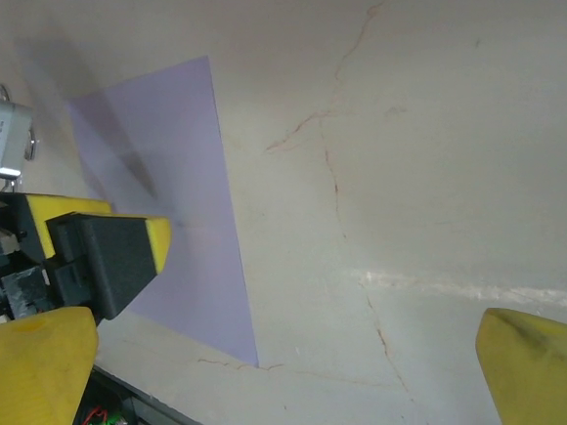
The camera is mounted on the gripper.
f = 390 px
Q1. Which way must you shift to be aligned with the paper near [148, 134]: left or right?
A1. left

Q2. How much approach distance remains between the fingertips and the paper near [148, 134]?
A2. 18.6 centimeters

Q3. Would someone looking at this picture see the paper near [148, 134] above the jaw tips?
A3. yes

